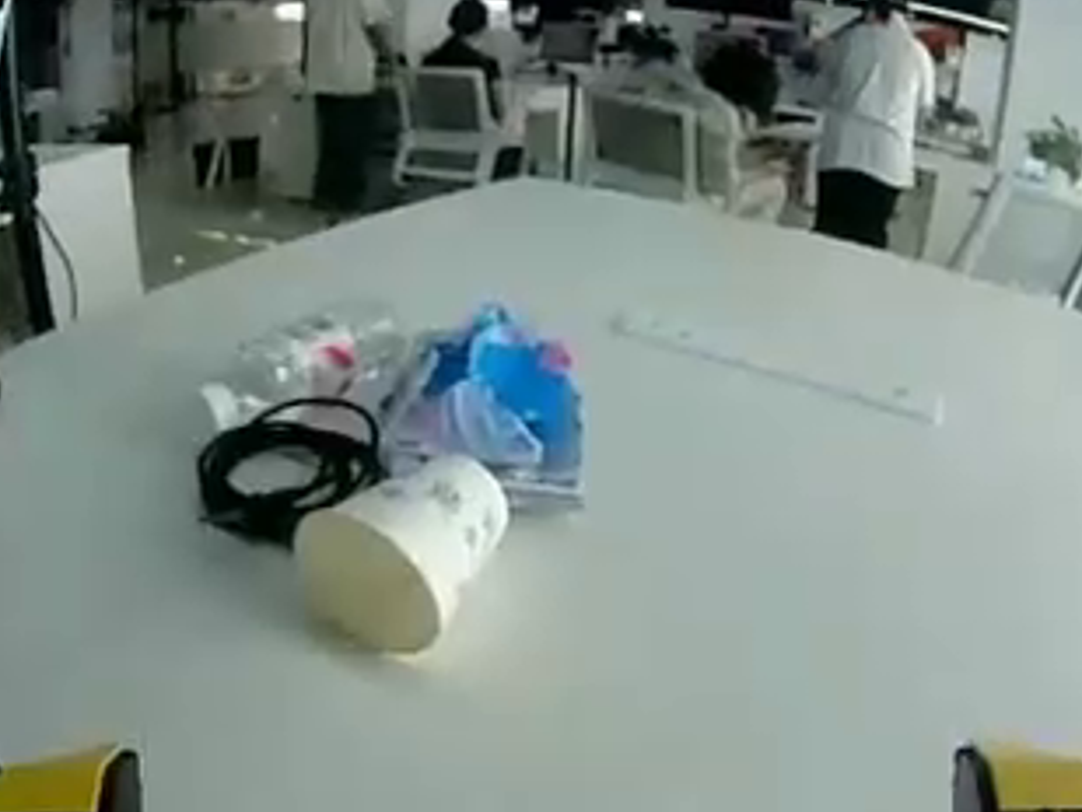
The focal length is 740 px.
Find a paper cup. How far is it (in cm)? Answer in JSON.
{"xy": [393, 558], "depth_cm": 28.9}
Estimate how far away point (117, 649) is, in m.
0.293
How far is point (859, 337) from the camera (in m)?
0.692
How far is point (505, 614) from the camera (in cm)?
33.8
